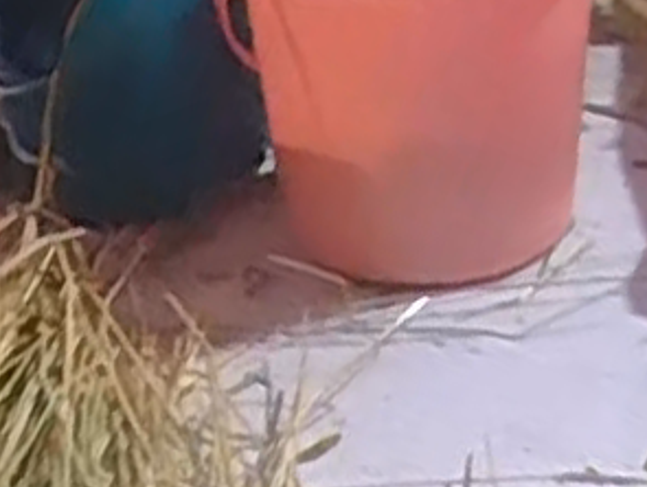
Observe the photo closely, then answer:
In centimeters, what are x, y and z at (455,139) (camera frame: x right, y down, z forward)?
(7.2, -5.7, 78.9)

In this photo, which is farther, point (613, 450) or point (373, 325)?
point (373, 325)

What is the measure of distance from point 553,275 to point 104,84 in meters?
0.29

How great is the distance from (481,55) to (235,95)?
19.1cm

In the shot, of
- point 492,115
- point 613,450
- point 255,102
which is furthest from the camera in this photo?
point 255,102

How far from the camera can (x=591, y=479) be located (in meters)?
0.65

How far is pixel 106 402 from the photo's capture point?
2.299 feet

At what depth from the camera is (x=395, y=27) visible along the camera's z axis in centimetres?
73.2

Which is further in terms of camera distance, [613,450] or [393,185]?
[393,185]

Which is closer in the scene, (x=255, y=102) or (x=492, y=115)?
(x=492, y=115)

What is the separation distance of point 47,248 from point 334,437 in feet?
0.59

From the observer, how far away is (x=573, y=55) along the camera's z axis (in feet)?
2.55

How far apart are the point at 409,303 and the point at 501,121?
0.11 meters

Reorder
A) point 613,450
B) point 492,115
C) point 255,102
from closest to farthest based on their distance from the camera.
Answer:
point 613,450 → point 492,115 → point 255,102

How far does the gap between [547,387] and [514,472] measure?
0.278 feet

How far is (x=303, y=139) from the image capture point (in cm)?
82.8

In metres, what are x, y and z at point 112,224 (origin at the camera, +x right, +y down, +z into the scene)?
(-0.129, -0.011, 0.897)

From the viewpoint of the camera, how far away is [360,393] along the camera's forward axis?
74.2cm

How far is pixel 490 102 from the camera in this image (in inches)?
30.15

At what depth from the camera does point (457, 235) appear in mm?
845

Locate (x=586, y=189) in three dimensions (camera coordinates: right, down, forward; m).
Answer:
(0.167, -0.034, 0.918)

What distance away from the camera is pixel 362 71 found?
30.14 inches

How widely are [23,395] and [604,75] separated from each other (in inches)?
21.19
